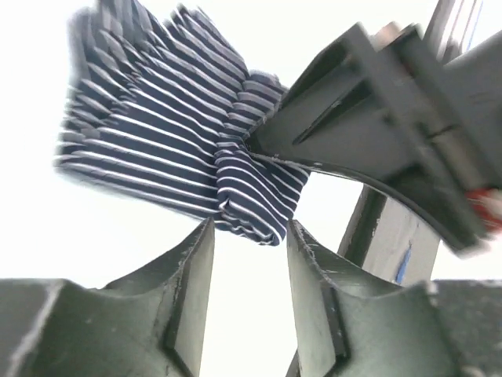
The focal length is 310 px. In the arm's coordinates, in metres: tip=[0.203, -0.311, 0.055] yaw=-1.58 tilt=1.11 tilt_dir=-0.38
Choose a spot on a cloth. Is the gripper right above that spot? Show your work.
Cloth: at (166, 102)
Going straight down, the gripper lands at: (204, 227)
Error right in the picture: about -0.029 m
Error up in the picture: about 0.070 m
Picture right, in the arm's axes = (cos(yaw), sin(yaw)) = (cos(-1.58), sin(-1.58)) = (-0.009, -1.000)
Picture up, in the arm's axes = (-sin(yaw), cos(yaw)) = (1.000, -0.009)
Move = error right * picture right + error up * picture up = -0.029 * (-0.009, -1.000) + 0.070 * (1.000, -0.009) = (0.070, 0.028) m
New position = tip + move = (0.203, -0.311) + (0.070, 0.028) = (0.273, -0.283) m
Distance to move = sqrt(0.070^2 + 0.028^2) = 0.075 m
Lined up (within 0.02 m)? 0.075 >= 0.02, so no
